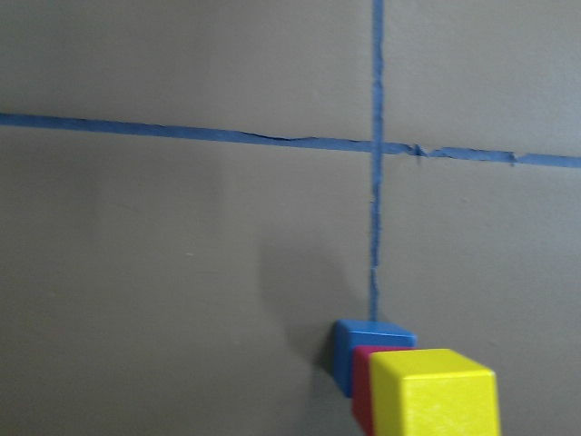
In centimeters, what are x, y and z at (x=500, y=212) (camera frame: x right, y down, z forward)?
(18.6, -0.7, 37.4)

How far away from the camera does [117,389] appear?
1.097ft

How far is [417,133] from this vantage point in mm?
370

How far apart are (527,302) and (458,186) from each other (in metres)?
0.119

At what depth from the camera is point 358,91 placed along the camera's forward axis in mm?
367

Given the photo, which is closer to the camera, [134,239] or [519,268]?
[134,239]

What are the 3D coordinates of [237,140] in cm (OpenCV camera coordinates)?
(-4.5, -6.7, 35.4)

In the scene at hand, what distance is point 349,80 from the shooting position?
1.202 ft

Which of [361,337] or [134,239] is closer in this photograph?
[361,337]

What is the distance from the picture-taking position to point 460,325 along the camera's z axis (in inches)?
14.35

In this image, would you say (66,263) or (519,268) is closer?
(66,263)

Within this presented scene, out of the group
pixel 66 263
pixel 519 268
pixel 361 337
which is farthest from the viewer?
pixel 519 268

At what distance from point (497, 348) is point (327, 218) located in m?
0.186

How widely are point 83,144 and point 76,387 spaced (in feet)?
0.633

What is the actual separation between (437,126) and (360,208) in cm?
10.0

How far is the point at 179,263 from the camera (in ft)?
1.131

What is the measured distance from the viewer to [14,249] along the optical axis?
0.332m

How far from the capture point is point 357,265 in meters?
0.359

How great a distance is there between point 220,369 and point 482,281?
23.6 centimetres

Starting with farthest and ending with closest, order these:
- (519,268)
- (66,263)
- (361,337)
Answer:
(519,268), (66,263), (361,337)

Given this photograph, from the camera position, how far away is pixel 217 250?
0.348 m

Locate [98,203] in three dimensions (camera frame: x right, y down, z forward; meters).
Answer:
(-0.155, -0.014, 0.341)

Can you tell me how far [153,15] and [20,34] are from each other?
0.354ft
